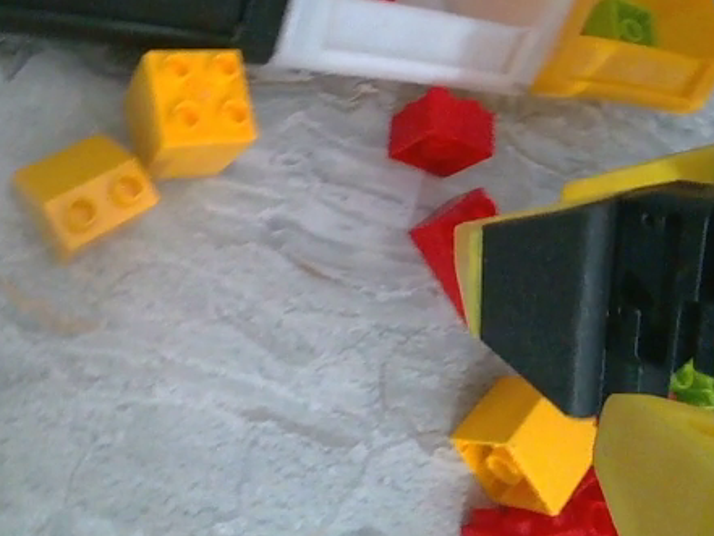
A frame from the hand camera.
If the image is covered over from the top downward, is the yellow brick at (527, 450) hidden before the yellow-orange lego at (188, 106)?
no
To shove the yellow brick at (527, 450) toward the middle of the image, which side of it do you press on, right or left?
right
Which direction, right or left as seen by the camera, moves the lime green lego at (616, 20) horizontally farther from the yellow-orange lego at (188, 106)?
right
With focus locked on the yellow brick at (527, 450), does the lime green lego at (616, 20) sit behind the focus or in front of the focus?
behind the focus
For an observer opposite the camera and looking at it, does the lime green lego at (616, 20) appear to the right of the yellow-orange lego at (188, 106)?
no
